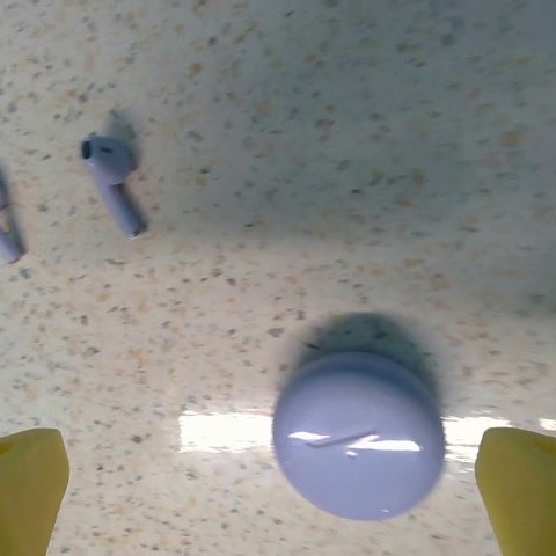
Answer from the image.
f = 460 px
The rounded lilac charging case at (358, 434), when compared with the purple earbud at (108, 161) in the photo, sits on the right.
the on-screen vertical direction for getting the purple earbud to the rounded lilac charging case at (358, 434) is down
